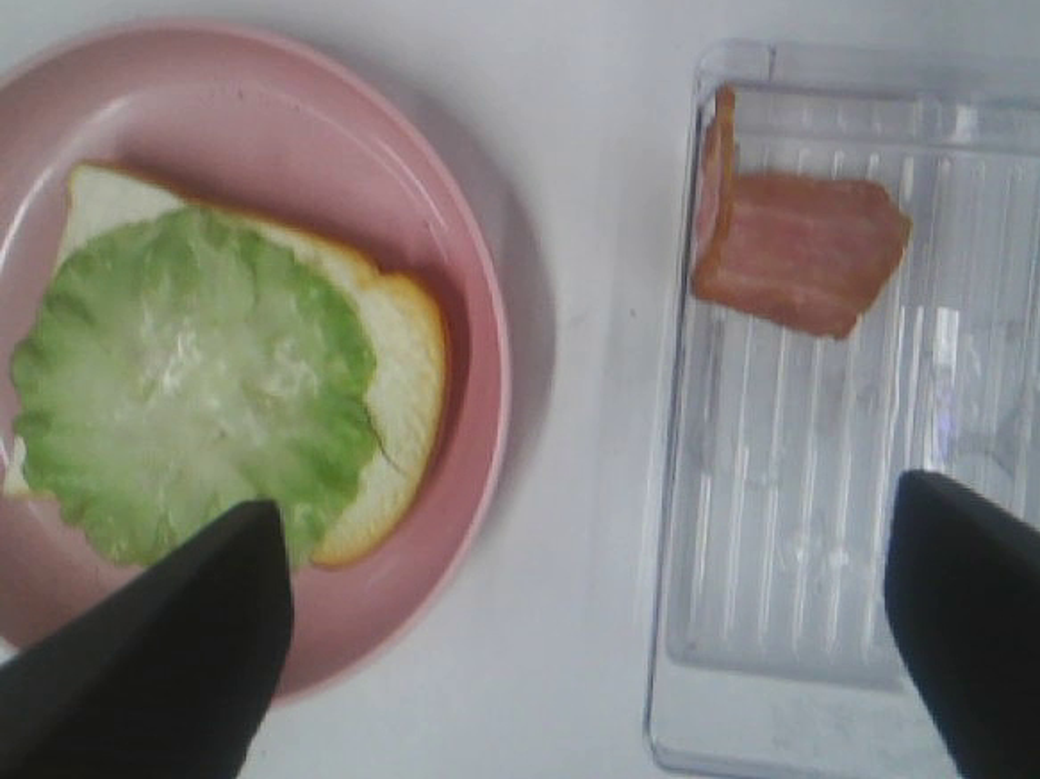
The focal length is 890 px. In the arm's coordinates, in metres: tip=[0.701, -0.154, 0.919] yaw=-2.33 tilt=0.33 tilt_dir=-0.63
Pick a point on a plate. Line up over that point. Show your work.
Plate: pixel (236, 114)
Spot straight below the gripper: (583, 393)
Error right in the picture ≈ -0.112 m
Error up in the picture ≈ 0.089 m
Picture right, in the arm's axes = (cos(yaw), sin(yaw)) = (cos(-2.33), sin(-2.33)) = (-0.688, -0.725)
Picture up, in the arm's axes = (-sin(yaw), cos(yaw)) = (0.725, -0.688)
Move = error right × picture right + error up × picture up = -0.112 × (-0.688, -0.725) + 0.089 × (0.725, -0.688) = (0.142, 0.020) m
Goal = tip + move = (0.701, -0.154) + (0.142, 0.020) = (0.843, -0.134) m
Distance to move = √(0.142² + 0.020²) = 0.143 m
Lined up before moving (within 0.02 m)? 0.143 ≥ 0.02, so no
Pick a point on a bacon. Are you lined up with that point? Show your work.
Bacon: pixel (798, 252)
Spot straight below the gripper: (583, 393)
Error right in the picture ≈ 0.068 m
Error up in the picture ≈ 0.046 m
Picture right, in the arm's axes = (cos(yaw), sin(yaw)) = (cos(-2.33), sin(-2.33)) = (-0.688, -0.725)
Picture up, in the arm's axes = (-sin(yaw), cos(yaw)) = (0.725, -0.688)
Move = error right × picture right + error up × picture up = 0.068 × (-0.688, -0.725) + 0.046 × (0.725, -0.688) = (-0.013, -0.081) m
Goal = tip + move = (0.701, -0.154) + (-0.013, -0.081) = (0.688, -0.235) m
Distance to move = √((-0.013)² + (-0.081)²) = 0.082 m
Lined up (within 0.02 m)? 0.082 ≥ 0.02, so no
